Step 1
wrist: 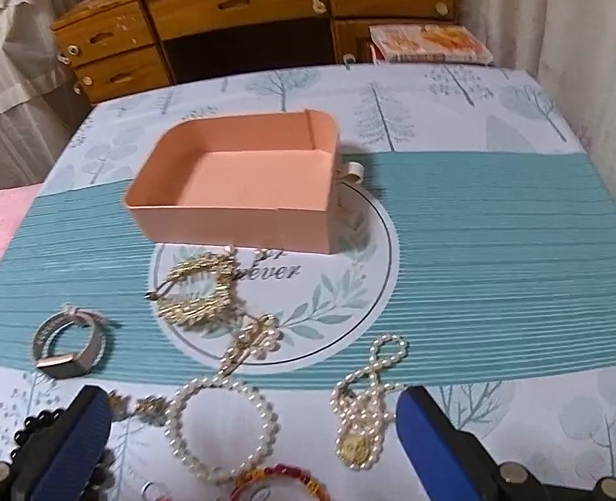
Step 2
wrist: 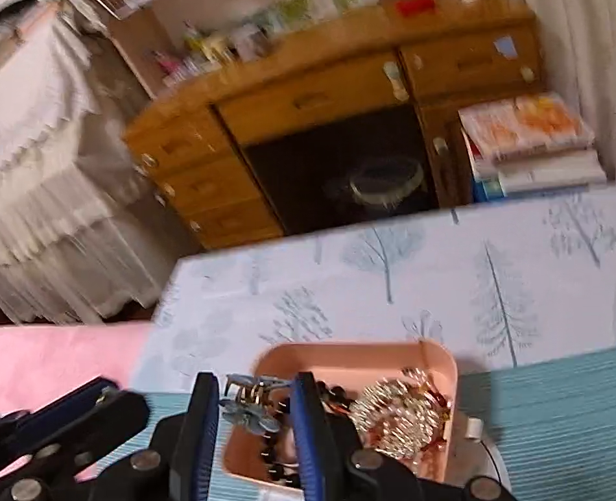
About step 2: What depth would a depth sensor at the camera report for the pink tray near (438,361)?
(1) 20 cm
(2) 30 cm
(2)
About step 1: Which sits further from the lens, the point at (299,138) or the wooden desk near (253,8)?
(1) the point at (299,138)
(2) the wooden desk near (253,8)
(2)
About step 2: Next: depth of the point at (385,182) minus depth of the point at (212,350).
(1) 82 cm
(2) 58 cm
(1)
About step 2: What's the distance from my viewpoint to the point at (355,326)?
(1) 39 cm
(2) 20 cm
(1)
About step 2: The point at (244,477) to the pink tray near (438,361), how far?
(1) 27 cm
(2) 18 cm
(2)
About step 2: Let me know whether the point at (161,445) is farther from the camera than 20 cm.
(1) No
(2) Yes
(1)
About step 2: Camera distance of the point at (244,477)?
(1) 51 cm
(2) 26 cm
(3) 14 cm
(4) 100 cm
(2)
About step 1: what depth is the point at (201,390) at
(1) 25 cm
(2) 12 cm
(1)
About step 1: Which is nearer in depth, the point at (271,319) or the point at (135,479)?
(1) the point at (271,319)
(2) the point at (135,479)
(2)
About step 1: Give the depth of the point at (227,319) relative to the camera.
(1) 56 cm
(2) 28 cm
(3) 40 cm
(2)
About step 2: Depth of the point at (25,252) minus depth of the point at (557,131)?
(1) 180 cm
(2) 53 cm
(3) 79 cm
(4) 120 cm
(3)
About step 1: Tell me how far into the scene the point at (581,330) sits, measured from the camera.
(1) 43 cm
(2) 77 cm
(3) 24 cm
(3)
